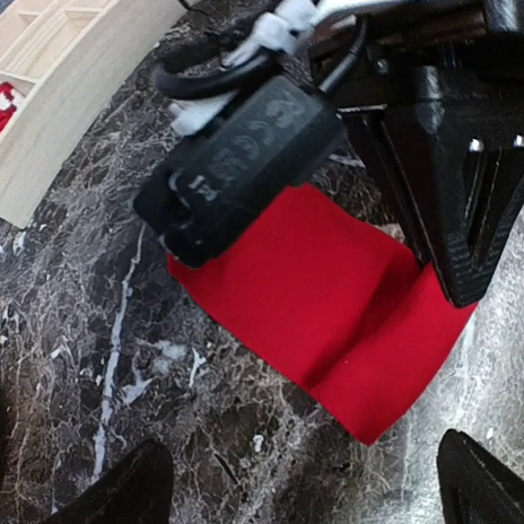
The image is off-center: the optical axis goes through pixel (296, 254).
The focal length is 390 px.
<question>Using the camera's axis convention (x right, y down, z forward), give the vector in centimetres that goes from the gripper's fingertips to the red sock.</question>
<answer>(1.4, -3.1, 8.1)</answer>
